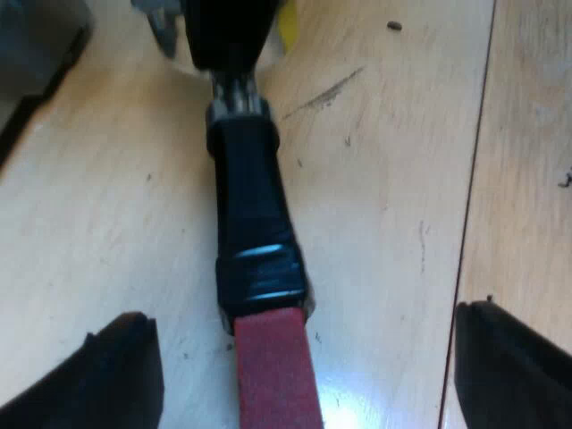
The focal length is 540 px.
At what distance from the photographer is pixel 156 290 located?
27.1 centimetres

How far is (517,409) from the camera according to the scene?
0.303ft

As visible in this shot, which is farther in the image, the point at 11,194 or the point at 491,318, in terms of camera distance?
the point at 11,194

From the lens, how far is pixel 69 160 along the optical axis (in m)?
0.31

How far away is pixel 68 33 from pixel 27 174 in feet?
0.30

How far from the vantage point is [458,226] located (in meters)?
0.29

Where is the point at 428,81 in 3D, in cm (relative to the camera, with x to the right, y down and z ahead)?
(8.4, -9.1, 33.7)

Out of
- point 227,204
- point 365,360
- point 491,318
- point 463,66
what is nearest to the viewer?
point 491,318

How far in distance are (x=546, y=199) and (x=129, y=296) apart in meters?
0.23

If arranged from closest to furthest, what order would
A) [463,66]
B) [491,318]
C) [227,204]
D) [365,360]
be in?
[491,318], [227,204], [365,360], [463,66]

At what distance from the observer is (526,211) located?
0.29 m

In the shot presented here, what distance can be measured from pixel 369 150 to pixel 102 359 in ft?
0.79

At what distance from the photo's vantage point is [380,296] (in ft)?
0.89

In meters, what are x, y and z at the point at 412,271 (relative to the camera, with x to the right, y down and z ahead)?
(0.061, 0.022, 0.277)

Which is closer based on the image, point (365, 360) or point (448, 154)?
point (365, 360)

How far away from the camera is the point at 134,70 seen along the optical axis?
1.114ft

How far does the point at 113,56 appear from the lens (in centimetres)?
34.5

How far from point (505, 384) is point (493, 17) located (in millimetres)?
330

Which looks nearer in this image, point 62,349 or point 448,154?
point 62,349

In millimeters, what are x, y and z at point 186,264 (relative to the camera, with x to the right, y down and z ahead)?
(-55, 18, 278)

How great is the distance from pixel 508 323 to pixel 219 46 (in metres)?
0.12

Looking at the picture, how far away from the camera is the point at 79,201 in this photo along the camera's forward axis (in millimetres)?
295

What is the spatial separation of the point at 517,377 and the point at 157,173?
24.6cm
